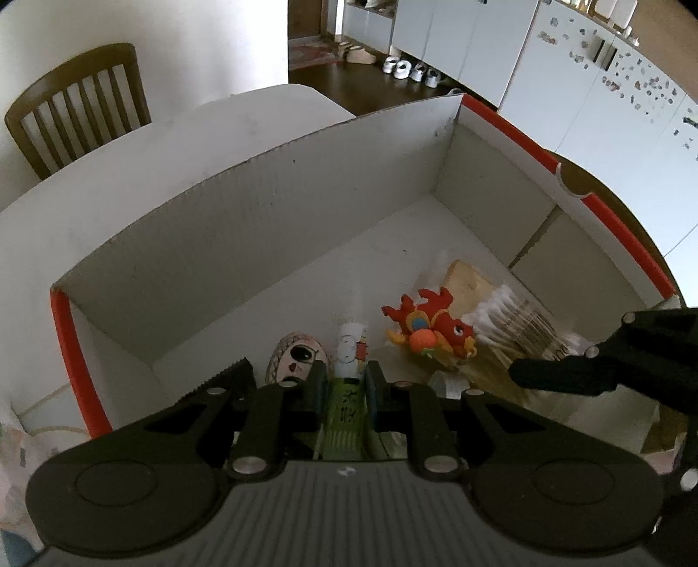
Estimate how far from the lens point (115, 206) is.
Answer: 10.0 inches
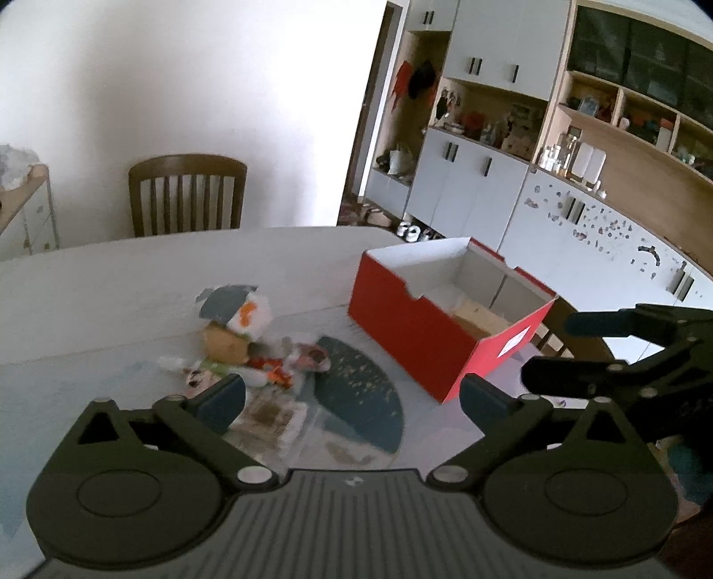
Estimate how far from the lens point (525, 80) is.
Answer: 65.4 inches
